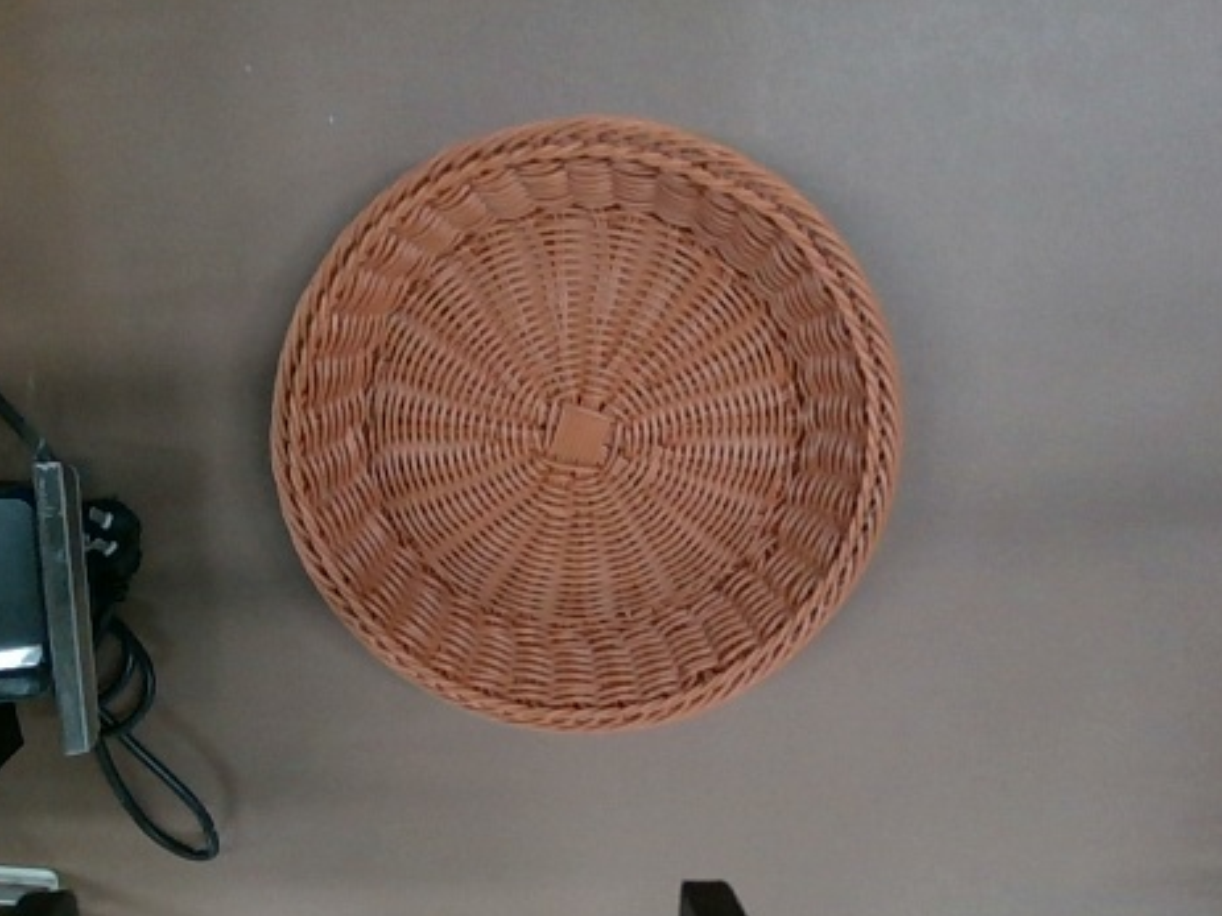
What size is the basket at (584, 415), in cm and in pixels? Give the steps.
True size ≈ 28.8 cm
Edge pixels: (273, 423), (898, 423)
Size in the image = 898 - 273 = 625 px
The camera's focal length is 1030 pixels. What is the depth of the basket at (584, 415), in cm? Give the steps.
Depth = focal length · true size / size in the image = 1030 · 28.8 / 625 = 47.5 cm
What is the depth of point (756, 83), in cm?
47.2
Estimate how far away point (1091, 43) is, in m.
0.46
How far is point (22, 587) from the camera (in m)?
0.52
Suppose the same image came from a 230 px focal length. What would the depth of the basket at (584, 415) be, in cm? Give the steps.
Depth = focal length · true size / size in the image = 230 · 28.8 / 625 = 10.6 cm
